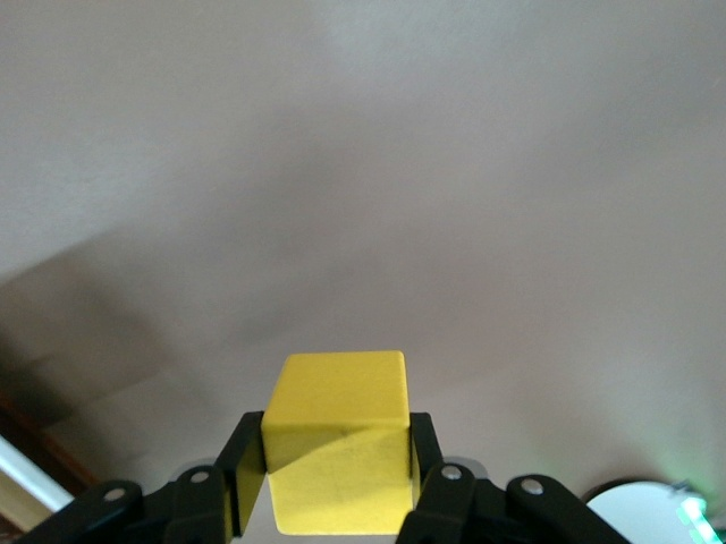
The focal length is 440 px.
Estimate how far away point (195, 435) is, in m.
0.547
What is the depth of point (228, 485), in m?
0.119
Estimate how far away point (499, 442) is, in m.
0.554
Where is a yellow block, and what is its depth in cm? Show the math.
Location: (338, 448)
Opposite edges: (265, 453), (410, 436)
Apparent span = √((410 - 265)² + (453 - 436)²) = 146 px
Physical span ≈ 4.8 cm
Depth = focal length × physical span / apparent span = 440 × 4.8 / 146 = 14.5 cm
